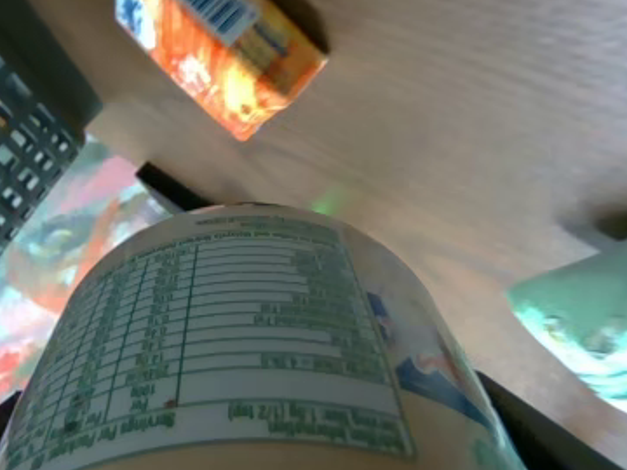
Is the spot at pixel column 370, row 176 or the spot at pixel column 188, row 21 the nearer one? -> The spot at pixel column 188, row 21, it seems.
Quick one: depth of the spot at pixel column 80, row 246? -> The camera is 1070 millimeters from the spot at pixel column 80, row 246.
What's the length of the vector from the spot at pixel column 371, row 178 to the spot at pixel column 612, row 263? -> Approximately 114 millimeters.
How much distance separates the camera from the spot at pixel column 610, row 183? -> About 154 millimeters.
